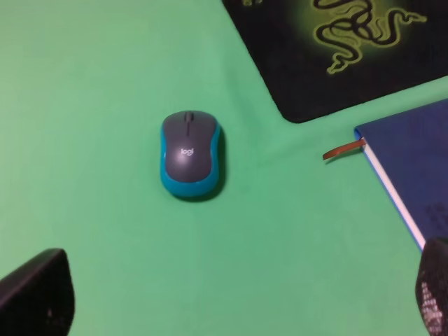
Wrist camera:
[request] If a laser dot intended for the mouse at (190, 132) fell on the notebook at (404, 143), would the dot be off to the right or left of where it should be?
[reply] Right
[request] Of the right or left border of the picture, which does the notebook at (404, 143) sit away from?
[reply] Left
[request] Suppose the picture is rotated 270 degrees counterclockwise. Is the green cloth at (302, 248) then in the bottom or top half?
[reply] Bottom
